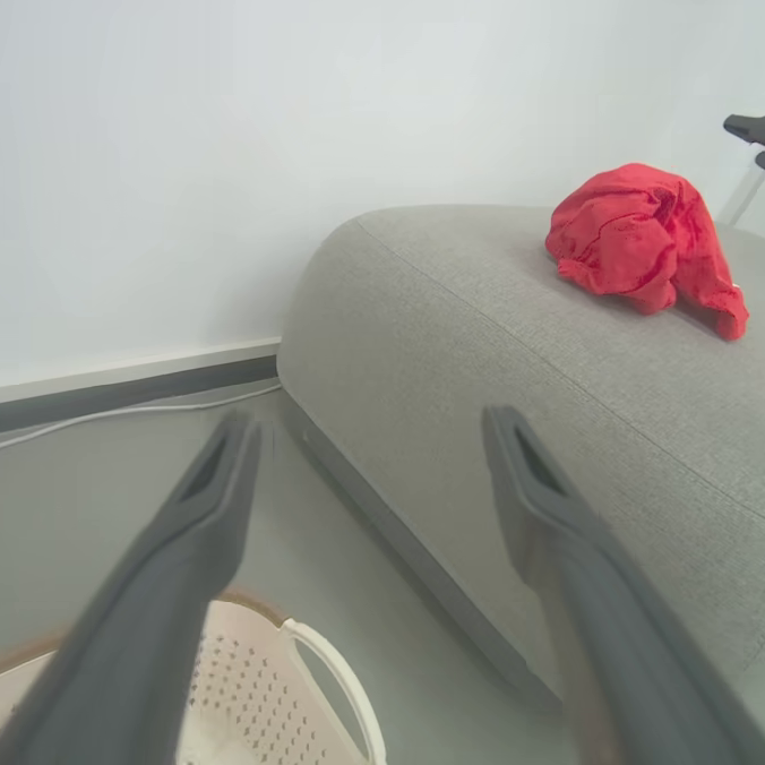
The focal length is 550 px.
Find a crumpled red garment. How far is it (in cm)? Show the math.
Position in the image: (637, 233)
Opposite edges: (554, 211), (727, 266)
Size in pixels = sqrt((727 - 554)**2 + (266 - 211)**2) = 182 px
Actual size ~ 15.9 cm
Distance = focal length * actual size / size in pixels = 550 * 15.9 / 182 = 48.0 cm
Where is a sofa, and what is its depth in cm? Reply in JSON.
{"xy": [732, 427], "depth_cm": 39.1}
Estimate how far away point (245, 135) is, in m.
0.601
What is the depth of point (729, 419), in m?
0.395
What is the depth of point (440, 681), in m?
0.540
